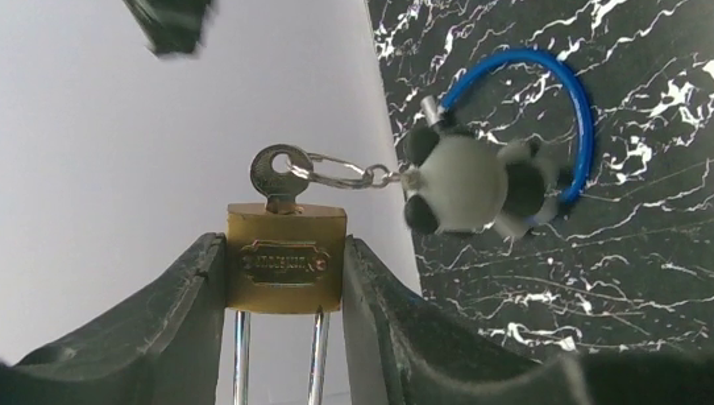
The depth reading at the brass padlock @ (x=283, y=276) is 5.4 inches.
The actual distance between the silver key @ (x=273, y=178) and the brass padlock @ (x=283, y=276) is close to 0.9 inches.
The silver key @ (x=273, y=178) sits 5.5 inches from the camera.
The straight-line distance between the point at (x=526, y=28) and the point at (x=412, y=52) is 8.5 inches.
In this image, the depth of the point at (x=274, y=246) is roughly 5.4 inches.
